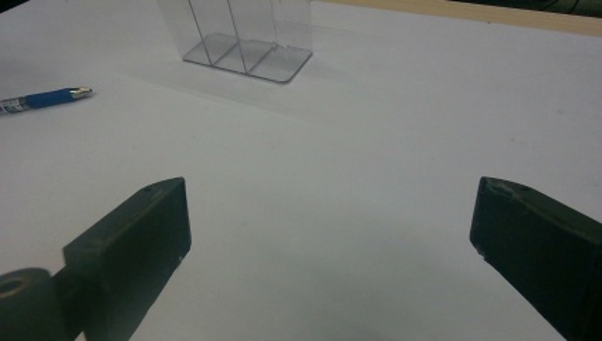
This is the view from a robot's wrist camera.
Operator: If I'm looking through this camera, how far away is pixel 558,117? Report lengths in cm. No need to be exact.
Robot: 22 cm
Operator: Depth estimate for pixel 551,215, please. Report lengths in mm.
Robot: 68 mm
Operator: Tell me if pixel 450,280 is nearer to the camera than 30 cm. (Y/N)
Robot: Y
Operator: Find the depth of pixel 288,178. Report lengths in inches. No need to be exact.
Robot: 8 in
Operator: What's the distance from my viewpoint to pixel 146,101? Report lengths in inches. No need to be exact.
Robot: 11 in
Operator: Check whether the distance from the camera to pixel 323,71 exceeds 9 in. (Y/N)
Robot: Y
